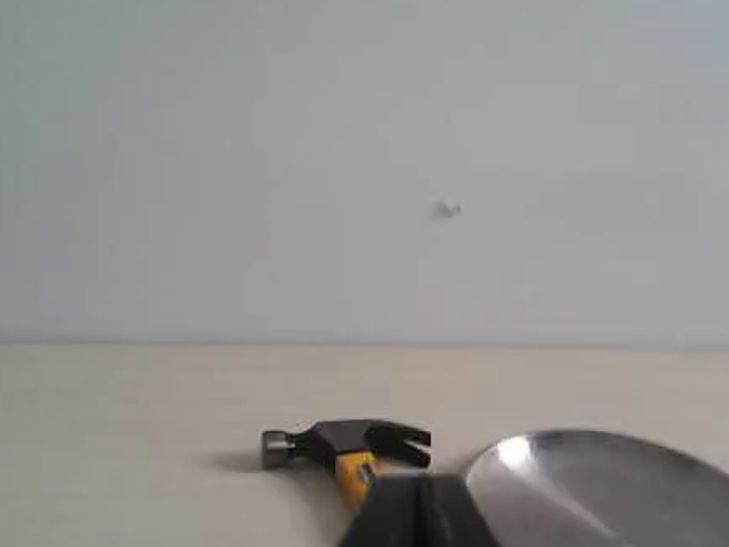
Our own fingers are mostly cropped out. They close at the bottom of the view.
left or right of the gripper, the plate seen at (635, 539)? right
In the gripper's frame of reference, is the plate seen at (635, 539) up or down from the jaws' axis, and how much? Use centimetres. down by 22.8 cm
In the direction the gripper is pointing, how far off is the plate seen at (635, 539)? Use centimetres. 31.7 cm
